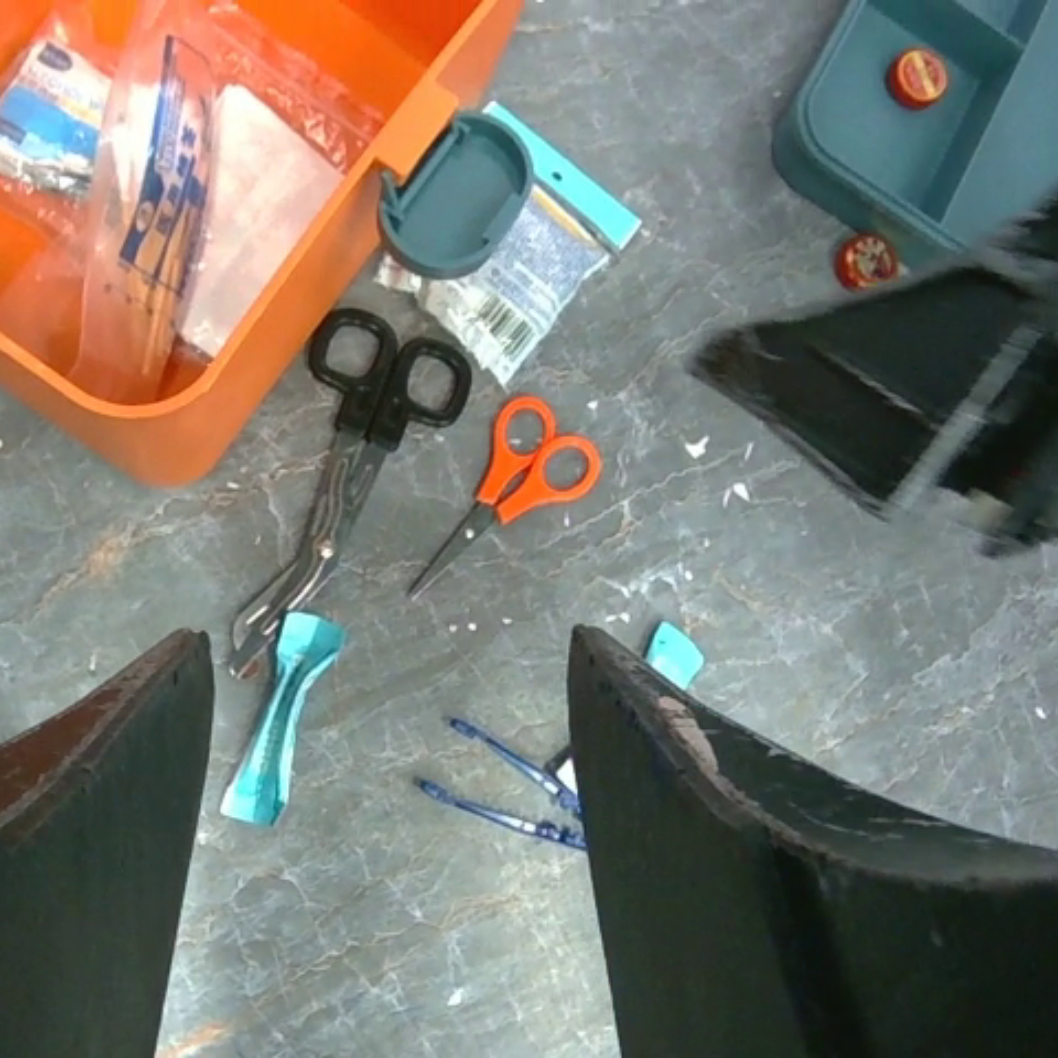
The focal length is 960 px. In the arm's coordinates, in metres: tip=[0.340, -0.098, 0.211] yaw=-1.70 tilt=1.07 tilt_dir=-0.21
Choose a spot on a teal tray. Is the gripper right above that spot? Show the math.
Teal tray: at (931, 175)
Where the gripper would land: (305, 682)
Gap right in the picture ≈ 0.273 m
Gap up in the picture ≈ 0.221 m
Picture right, in the arm's axes = (cos(yaw), sin(yaw)) = (cos(-1.70), sin(-1.70)) = (-0.129, -0.992)
Picture up, in the arm's axes = (-sin(yaw), cos(yaw)) = (0.992, -0.129)
Move = gap right · picture right + gap up · picture up = 0.273 · (-0.129, -0.992) + 0.221 · (0.992, -0.129) = (0.184, -0.299) m
New position = tip + move = (0.340, -0.098) + (0.184, -0.299) = (0.524, -0.397) m
Length of the move = √(0.184² + (-0.299)²) = 0.351 m
Lined up (within 0.02 m)? 0.351 ≥ 0.02, so no
